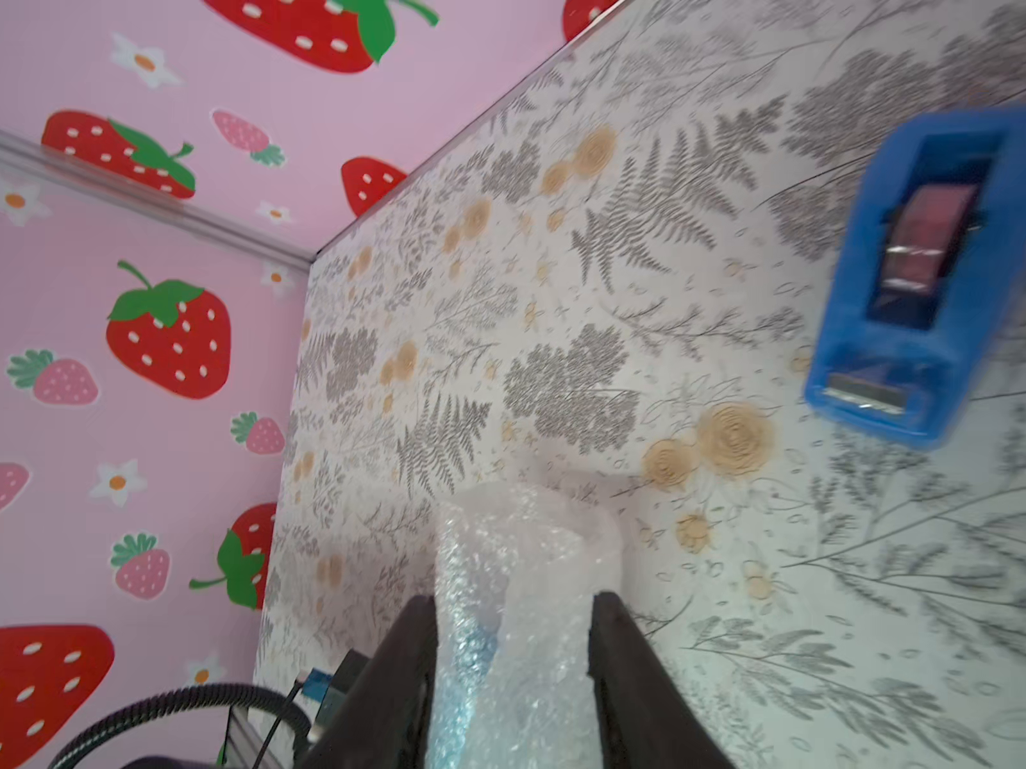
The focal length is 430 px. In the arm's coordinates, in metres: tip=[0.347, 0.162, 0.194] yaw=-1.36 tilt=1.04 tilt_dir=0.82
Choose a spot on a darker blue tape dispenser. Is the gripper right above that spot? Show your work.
Darker blue tape dispenser: at (955, 204)
Where the gripper would land: (764, 573)
Gap right in the picture ≈ 0.098 m
Gap up in the picture ≈ 0.121 m
Picture right, in the arm's axes = (cos(yaw), sin(yaw)) = (cos(-1.36), sin(-1.36)) = (0.209, -0.978)
Picture up, in the arm's axes = (-sin(yaw), cos(yaw)) = (0.978, 0.209)
Move = gap right · picture right + gap up · picture up = 0.098 · (0.209, -0.978) + 0.121 · (0.978, 0.209) = (0.139, -0.071) m
New position = tip + move = (0.347, 0.162) + (0.139, -0.071) = (0.486, 0.091) m
Distance to move = √(0.139² + (-0.071)²) = 0.156 m
Lined up (within 0.02 m)? 0.156 ≥ 0.02, so no
